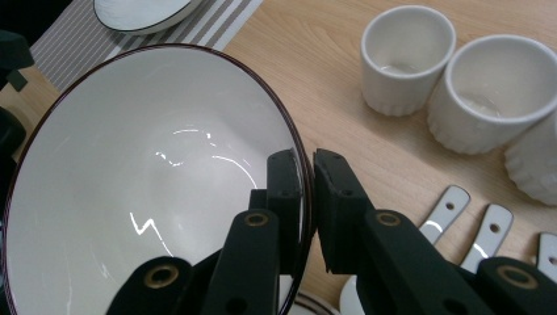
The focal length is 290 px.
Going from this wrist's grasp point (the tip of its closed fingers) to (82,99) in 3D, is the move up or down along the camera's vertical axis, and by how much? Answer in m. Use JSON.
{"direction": "up", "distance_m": 0.032}

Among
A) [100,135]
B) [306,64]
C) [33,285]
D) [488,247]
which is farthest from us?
[306,64]

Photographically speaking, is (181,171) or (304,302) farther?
(304,302)

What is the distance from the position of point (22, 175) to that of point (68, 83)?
346mm

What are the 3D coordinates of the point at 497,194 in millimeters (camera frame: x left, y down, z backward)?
(-168, 29, -215)

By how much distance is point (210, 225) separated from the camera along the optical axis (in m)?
0.15

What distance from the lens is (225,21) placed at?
0.34 metres

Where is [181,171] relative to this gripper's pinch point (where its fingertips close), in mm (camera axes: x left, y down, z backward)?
(57, -1, -32)

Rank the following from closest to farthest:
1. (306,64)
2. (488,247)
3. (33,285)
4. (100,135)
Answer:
1. (33,285)
2. (100,135)
3. (488,247)
4. (306,64)

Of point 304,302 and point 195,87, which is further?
point 304,302

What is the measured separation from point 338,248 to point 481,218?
19.6cm

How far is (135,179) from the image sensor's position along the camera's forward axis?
0.14 meters

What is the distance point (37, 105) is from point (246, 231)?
1.534ft

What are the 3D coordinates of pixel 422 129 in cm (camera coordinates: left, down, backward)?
(-12.5, -2.4, -24.4)

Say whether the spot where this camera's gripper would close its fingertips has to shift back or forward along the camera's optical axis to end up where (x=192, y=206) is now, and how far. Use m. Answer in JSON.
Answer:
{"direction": "forward", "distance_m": 0.033}

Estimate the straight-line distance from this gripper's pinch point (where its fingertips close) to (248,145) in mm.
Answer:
32

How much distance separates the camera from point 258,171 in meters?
0.14

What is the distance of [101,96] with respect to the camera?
0.12 meters

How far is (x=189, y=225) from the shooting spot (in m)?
0.14

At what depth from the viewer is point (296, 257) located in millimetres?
76

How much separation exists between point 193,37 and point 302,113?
0.18 m

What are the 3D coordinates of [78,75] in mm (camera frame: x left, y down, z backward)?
(271, -112, -385)

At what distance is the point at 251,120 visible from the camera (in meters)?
0.11

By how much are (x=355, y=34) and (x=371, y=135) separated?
0.11 meters

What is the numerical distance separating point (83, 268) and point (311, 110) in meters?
0.22

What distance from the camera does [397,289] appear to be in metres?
0.05
